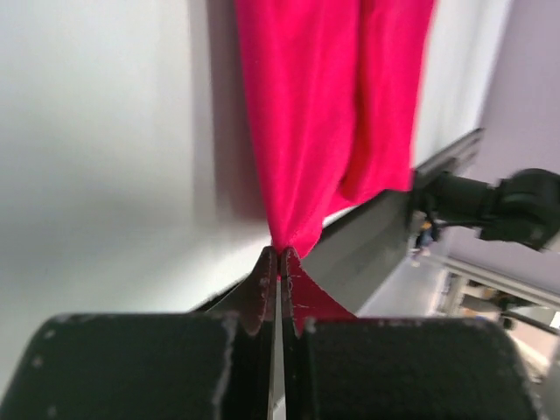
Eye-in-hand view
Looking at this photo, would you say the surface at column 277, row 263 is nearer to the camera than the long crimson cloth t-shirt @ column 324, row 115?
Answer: yep
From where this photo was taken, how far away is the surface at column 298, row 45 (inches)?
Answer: It's 5.9 in away.
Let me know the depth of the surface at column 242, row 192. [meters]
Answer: Approximately 0.162 m.
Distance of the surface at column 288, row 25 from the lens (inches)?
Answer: I'd estimate 5.6 in.
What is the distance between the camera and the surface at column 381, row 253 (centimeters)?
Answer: I'd say 36.2 cm.
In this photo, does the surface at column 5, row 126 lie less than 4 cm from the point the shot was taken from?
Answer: nope
